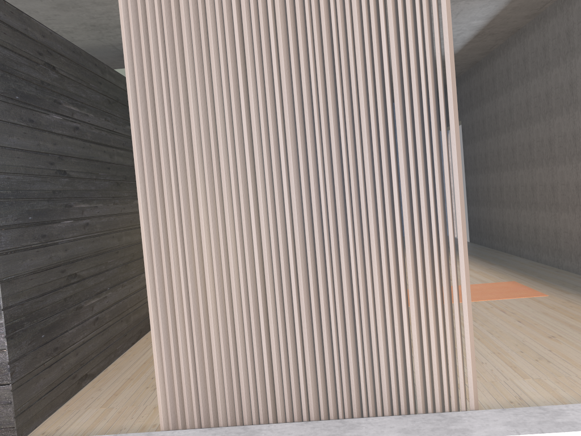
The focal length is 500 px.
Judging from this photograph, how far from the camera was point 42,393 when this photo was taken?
101 inches

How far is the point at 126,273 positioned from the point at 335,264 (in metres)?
2.57

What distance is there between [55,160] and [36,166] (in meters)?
0.23

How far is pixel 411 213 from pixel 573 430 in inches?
32.3

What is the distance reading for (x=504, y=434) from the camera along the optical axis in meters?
1.53

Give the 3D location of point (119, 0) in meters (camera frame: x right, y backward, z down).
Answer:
(-0.58, -1.71, -0.74)

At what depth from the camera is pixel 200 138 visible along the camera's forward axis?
1.74 metres

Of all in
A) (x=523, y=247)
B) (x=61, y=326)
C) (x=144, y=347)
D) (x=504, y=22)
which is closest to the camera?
(x=61, y=326)

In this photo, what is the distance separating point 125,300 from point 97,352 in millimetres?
603

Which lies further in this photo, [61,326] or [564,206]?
[564,206]

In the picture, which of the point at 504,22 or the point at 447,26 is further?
the point at 504,22

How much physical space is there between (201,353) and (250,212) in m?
0.53

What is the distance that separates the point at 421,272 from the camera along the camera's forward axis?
5.65 feet

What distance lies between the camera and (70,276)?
2970mm

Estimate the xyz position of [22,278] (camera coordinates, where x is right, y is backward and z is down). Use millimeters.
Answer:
(-1322, -2482, 298)

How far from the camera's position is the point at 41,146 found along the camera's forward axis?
276 centimetres

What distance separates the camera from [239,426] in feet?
5.79

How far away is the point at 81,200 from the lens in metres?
3.20

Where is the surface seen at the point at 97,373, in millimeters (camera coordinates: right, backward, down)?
(-1233, -3213, 994)

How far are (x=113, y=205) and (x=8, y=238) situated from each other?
1.33 meters

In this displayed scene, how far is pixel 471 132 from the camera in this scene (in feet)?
26.1

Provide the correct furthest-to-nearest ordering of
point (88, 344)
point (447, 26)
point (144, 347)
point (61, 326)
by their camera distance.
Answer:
point (144, 347)
point (88, 344)
point (61, 326)
point (447, 26)

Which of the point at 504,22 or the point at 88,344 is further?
the point at 504,22
